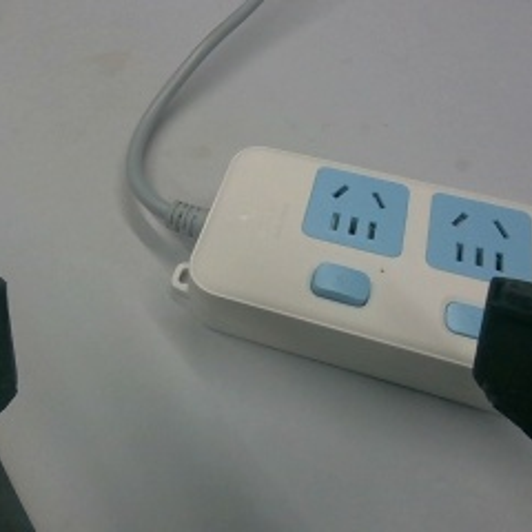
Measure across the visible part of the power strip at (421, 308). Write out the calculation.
True size ≈ 7.3 cm
Endpoints: (405, 384), (448, 189)
Size in the image = √((448 - 405)² + (384 - 189)²) = 200 px
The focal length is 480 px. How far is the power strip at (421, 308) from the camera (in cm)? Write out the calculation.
Distance = focal length × true size / size in the image = 480 × 7.3 / 200 = 17.5 cm
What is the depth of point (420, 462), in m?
0.16
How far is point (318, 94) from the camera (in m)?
0.26
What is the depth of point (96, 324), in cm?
18.6
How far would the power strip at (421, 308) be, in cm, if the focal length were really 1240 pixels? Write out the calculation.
Distance = focal length × true size / size in the image = 1240 × 7.3 / 200 = 45.3 cm
